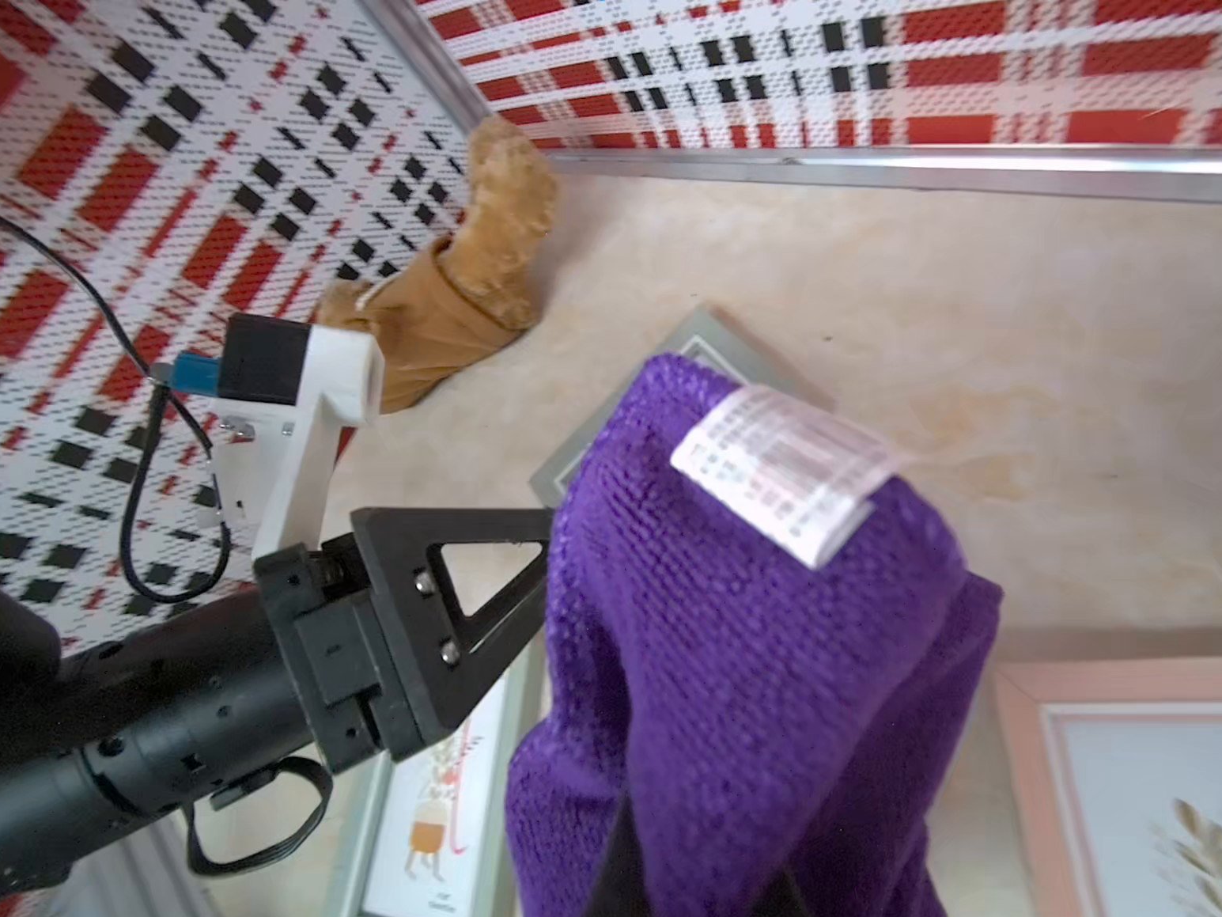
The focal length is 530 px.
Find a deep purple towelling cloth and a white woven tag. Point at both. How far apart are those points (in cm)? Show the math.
Deep purple towelling cloth: at (747, 630), depth ~ 6.1 cm
White woven tag: at (794, 469), depth ~ 6.3 cm
Gap in the image plane ~ 1.8 cm
Depth gap = 6.3 - 6.1 = 0.2 cm
Straight-line distance = sqrt(gap in the image plane**2 + depth gap**2) = sqrt(1.8**2 + 0.2**2) = 1.8 cm
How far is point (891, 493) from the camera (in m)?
0.061
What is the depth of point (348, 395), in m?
0.201
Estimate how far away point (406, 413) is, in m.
0.568
